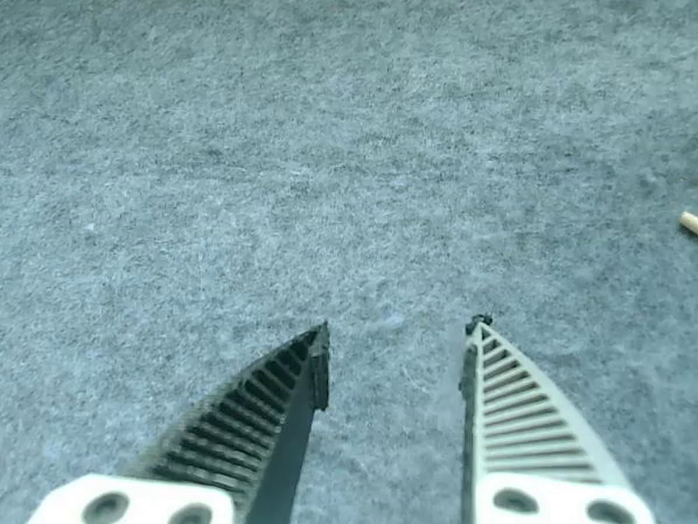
- pixel [368, 91] compared to pixel [512, 409], nearer: Pixel [512, 409]
- farther one between pixel [463, 293] and pixel [50, 167]: Pixel [50, 167]
- pixel [656, 131] camera range: 18.1 cm
- camera depth of pixel [321, 69]: 22.6 cm
- pixel [209, 251] camera depth: 20.0 cm
